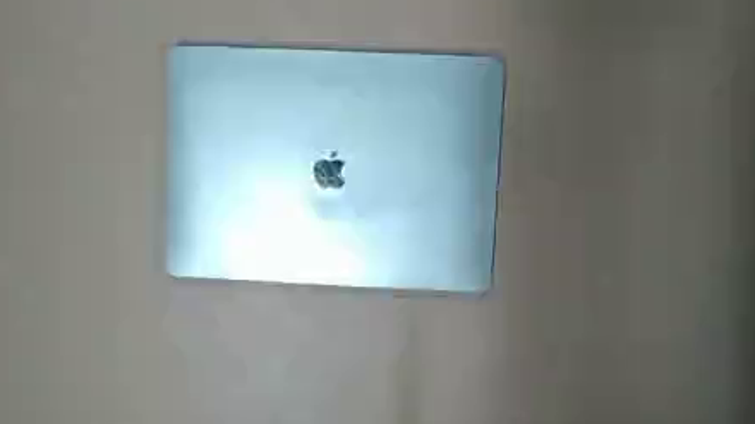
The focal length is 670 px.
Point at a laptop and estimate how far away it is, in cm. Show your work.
Location: (340, 167)
Edges: (168, 161), (497, 175)
Apparent size = √((497 - 168)² + (175 - 161)²) = 329 px
True size ≈ 30.3 cm
Distance from the camera = focal length · true size / apparent size = 670 · 30.3 / 329 = 61.7 cm
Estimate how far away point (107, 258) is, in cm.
63.1
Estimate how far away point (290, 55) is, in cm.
60.2
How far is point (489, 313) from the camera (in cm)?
62.1
